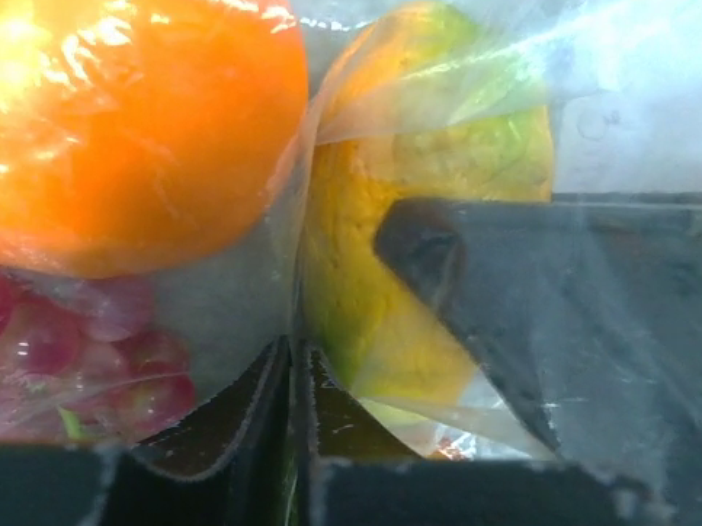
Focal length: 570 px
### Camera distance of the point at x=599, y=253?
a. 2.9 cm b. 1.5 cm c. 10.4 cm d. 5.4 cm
c.

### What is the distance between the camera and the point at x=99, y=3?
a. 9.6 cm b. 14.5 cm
a.

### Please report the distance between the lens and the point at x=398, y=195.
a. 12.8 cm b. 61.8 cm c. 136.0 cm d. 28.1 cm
a.

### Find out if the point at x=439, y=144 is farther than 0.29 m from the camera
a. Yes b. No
b.

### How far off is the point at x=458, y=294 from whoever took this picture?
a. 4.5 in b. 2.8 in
a.

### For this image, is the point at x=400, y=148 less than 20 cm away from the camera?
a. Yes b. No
a.

